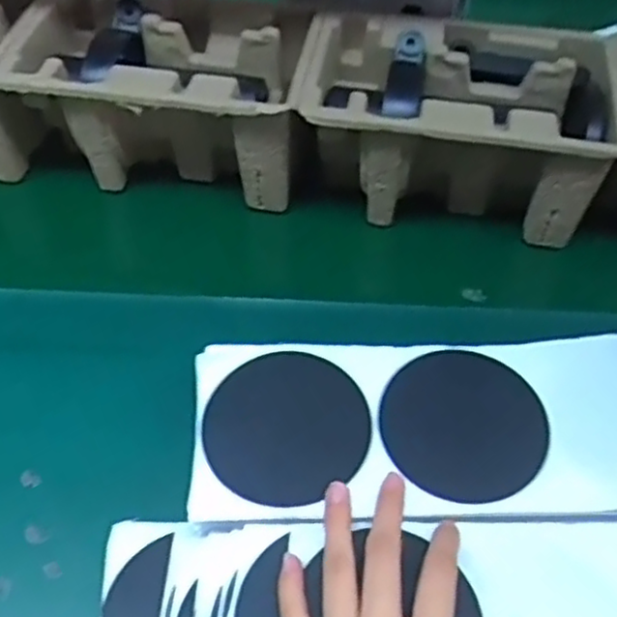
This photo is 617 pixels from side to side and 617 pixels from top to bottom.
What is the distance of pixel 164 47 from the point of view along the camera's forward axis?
0.580 metres

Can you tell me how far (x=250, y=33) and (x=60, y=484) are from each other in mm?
367

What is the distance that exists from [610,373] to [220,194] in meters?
0.340

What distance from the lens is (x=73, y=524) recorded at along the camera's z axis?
1.358 feet

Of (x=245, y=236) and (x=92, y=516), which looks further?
(x=245, y=236)

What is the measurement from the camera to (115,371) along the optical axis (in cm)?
46.8

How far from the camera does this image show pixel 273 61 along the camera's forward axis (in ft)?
1.887

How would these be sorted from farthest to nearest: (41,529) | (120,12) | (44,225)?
(44,225), (120,12), (41,529)

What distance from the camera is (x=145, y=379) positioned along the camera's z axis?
1.505 feet

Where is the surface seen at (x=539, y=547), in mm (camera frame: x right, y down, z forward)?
(125, 130, 383)

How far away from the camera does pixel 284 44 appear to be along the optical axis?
0.576 meters

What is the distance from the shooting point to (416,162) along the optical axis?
1.704 ft

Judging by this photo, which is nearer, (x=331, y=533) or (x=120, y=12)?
(x=331, y=533)

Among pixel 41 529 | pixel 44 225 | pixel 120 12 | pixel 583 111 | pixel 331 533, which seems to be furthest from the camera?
pixel 44 225

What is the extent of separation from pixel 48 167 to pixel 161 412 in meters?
0.295

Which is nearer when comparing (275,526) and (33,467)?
(275,526)

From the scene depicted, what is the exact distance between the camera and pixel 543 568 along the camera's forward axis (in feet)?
1.262

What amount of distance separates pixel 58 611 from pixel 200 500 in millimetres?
98

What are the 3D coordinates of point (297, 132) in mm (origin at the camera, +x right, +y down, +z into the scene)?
(-8, -126, 513)

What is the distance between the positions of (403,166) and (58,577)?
0.354 meters

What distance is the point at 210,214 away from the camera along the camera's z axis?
610mm

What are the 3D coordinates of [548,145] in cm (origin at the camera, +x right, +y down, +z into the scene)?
(17.6, -11.9, 52.3)

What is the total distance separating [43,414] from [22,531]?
0.253ft
